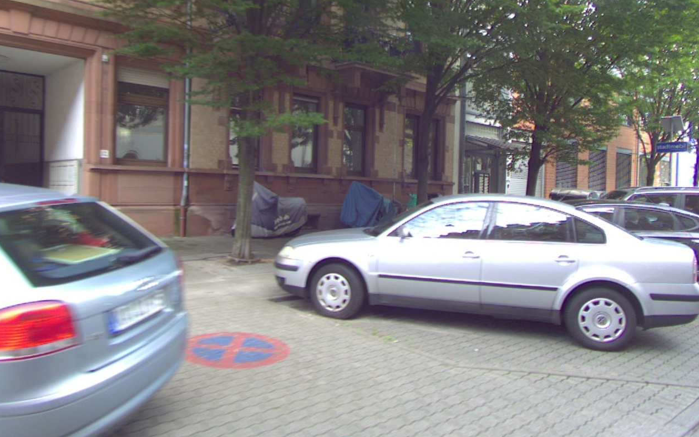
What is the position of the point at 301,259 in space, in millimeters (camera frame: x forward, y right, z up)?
(6365, -565, -455)

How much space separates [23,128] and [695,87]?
23319mm

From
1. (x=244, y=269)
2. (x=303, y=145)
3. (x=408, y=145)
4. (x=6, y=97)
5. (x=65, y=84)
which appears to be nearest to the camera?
(x=244, y=269)

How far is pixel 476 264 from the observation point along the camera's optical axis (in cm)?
598

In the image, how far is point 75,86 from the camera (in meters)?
11.4

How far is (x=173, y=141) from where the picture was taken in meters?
12.2

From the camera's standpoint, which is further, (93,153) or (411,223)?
(93,153)

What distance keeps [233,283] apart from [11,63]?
331 inches

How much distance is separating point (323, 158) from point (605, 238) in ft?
33.9

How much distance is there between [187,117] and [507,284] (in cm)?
870

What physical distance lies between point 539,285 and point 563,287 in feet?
0.79

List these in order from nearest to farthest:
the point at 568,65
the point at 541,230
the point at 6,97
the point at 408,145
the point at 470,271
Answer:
the point at 470,271
the point at 541,230
the point at 568,65
the point at 6,97
the point at 408,145

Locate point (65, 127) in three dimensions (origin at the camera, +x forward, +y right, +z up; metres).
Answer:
(11.85, -6.43, 1.99)

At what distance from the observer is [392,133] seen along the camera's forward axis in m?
17.4

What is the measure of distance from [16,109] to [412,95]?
11594 mm

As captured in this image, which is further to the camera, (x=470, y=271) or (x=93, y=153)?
(x=93, y=153)

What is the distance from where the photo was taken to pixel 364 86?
16.2 m

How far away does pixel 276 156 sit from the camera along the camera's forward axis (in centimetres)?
1410

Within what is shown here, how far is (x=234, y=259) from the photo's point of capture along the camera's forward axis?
9.29m

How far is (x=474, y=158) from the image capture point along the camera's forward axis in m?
21.6

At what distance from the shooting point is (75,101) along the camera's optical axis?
11.4 m

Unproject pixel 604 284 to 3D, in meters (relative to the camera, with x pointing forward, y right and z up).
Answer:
(5.81, 2.52, -0.63)

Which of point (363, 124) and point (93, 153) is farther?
point (363, 124)
